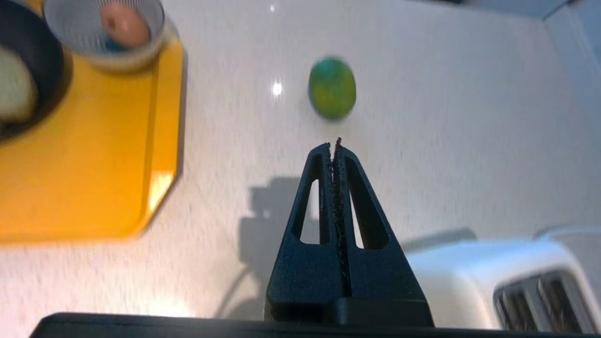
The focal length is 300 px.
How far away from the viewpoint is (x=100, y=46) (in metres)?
0.360

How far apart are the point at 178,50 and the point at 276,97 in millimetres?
135

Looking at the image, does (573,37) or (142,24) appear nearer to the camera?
(142,24)

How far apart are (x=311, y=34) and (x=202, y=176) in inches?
10.88

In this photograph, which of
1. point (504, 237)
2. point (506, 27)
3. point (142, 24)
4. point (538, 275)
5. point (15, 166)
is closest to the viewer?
point (538, 275)

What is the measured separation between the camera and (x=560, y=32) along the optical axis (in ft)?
2.070

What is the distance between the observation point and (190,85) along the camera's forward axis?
15.50 inches

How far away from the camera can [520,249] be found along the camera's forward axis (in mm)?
261

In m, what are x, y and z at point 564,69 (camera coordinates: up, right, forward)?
(0.206, 0.541, 0.624)

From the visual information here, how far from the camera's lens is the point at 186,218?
0.344 m

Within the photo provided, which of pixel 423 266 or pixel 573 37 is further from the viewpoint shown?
pixel 573 37

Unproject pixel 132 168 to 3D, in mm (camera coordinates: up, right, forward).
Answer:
(1, -193, 345)

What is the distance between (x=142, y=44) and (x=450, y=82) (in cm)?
47.3

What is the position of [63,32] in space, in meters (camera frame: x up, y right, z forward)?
(0.148, -0.257, 0.326)

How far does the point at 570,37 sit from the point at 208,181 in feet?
2.496

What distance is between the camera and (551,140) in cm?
54.2

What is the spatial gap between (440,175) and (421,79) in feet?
0.546

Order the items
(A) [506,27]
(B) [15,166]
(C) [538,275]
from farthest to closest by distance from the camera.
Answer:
(A) [506,27]
(B) [15,166]
(C) [538,275]

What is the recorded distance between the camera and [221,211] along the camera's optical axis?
357 mm

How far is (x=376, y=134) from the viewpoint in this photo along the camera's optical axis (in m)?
0.448

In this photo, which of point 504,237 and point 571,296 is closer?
point 571,296

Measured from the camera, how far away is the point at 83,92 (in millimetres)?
356

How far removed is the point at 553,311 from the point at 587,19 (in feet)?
2.134
